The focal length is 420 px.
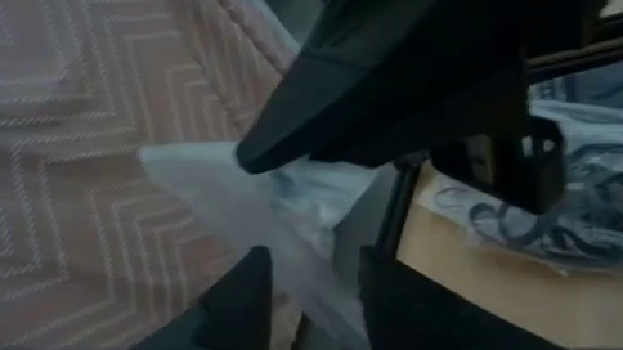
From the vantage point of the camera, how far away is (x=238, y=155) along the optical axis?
108 mm

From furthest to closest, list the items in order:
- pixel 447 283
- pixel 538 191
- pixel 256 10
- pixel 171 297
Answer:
pixel 256 10, pixel 171 297, pixel 447 283, pixel 538 191

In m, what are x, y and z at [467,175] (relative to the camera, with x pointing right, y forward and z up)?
(0.069, 0.188, 0.000)

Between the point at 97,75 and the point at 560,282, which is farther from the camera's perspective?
the point at 97,75

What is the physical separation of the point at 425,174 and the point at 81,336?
0.708 metres

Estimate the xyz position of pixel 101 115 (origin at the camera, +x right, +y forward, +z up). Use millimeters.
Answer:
(-437, 838, 124)

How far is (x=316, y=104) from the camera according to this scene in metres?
0.103

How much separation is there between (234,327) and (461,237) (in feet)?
1.368

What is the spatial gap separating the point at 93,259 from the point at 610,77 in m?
0.862

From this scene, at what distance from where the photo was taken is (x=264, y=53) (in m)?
1.165

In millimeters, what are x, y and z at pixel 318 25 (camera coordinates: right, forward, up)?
(2, 114, 40)

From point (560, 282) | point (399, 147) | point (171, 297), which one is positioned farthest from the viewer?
point (171, 297)

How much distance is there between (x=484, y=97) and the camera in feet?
0.385

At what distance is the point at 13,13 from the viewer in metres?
0.729

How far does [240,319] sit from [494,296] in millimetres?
375

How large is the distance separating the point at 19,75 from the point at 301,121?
0.835 meters

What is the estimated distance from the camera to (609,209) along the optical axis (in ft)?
1.166

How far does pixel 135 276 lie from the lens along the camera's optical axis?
0.861 m

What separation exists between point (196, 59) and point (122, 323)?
0.643 metres

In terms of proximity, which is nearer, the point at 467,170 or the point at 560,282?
the point at 467,170

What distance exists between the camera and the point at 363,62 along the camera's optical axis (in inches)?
3.87

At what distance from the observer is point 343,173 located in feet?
0.419

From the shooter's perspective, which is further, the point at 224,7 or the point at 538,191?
the point at 224,7
